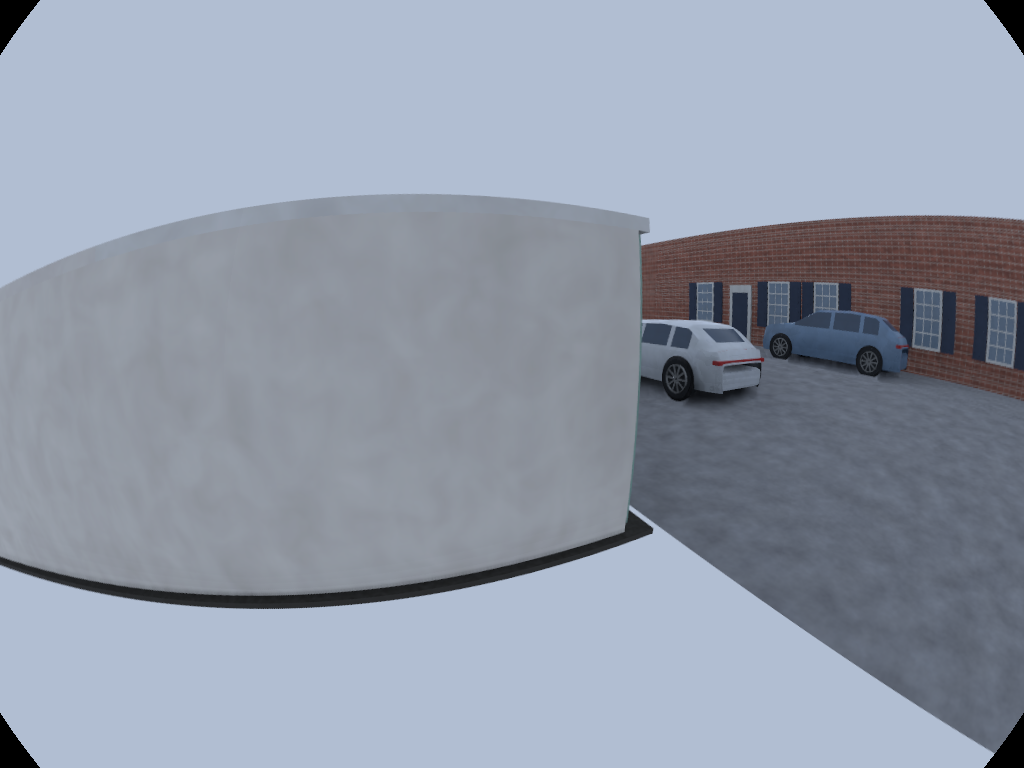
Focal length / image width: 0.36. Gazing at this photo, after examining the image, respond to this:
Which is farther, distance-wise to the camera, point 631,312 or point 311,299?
point 631,312

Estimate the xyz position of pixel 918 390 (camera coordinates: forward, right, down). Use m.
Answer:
(4.271, 8.565, 0.137)

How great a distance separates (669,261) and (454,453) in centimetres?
1754.0

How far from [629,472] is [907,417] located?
5.58 m

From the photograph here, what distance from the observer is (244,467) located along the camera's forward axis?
1.59 meters

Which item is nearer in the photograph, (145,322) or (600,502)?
(145,322)

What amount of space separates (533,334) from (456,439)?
722 millimetres

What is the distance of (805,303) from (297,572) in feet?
47.72

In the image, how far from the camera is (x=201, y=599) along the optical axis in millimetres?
1504

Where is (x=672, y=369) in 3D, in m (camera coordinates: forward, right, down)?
(5.968, 2.793, -0.252)

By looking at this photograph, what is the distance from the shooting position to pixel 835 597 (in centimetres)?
140.8

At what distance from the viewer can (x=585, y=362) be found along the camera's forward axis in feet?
7.15

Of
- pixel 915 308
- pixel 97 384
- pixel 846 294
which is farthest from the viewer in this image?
pixel 846 294

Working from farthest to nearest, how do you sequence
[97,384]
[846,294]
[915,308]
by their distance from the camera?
[846,294], [915,308], [97,384]

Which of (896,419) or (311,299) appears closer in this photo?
(311,299)

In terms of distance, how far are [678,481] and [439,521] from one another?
248.1cm

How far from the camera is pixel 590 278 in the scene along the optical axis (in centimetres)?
209.0

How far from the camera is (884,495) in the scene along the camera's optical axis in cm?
218.0

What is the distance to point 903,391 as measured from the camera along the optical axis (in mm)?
4313

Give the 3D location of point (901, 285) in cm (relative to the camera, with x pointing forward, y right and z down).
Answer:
(613.8, 1155.4, -292.2)

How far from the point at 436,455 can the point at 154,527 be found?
6.528 ft

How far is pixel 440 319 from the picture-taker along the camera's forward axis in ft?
6.04

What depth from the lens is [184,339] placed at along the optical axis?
1.37 meters
